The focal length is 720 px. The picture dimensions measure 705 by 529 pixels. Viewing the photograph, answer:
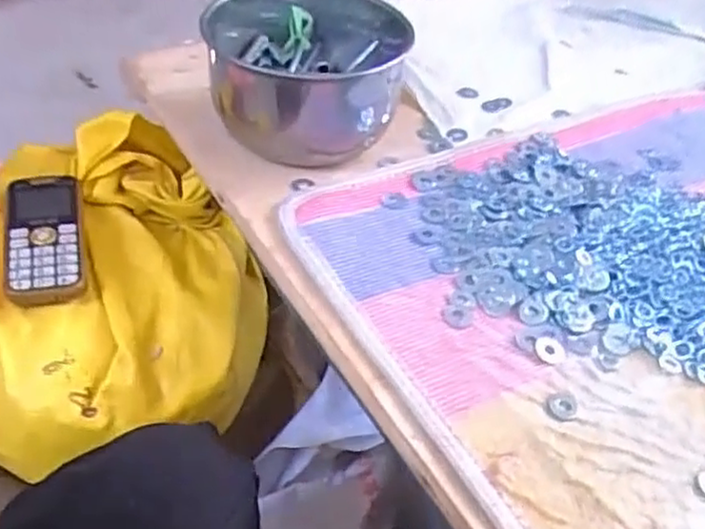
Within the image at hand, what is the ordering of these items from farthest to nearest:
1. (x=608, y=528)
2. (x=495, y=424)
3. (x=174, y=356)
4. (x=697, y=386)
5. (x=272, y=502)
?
1. (x=272, y=502)
2. (x=174, y=356)
3. (x=697, y=386)
4. (x=495, y=424)
5. (x=608, y=528)

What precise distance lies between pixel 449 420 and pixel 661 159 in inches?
15.16

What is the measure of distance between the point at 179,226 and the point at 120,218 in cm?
5.7

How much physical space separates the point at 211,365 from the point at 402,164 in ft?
0.75

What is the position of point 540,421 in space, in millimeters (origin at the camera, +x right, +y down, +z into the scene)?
(111, 93, 421)

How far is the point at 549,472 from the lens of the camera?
396 mm

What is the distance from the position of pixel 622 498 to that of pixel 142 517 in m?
0.27

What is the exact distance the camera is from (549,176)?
0.61m

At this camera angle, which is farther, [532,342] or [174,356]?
[174,356]

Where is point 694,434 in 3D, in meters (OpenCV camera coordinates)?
(0.206, 0.102, 0.432)

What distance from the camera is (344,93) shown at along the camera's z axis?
53.9 cm

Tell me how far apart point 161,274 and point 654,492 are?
1.231ft

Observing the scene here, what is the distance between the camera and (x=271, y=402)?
63.8 centimetres

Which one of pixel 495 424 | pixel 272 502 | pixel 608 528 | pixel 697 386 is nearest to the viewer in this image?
pixel 608 528

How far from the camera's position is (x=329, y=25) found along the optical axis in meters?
0.70

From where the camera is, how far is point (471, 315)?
48.3 cm

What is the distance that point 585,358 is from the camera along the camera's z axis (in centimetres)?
46.4

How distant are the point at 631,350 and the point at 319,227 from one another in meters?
0.23

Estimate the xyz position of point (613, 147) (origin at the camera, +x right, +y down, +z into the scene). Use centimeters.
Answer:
(23.7, -10.6, 66.7)

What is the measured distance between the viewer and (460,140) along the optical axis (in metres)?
0.66

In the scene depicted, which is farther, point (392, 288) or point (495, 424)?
point (392, 288)

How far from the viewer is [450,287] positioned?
0.50 meters
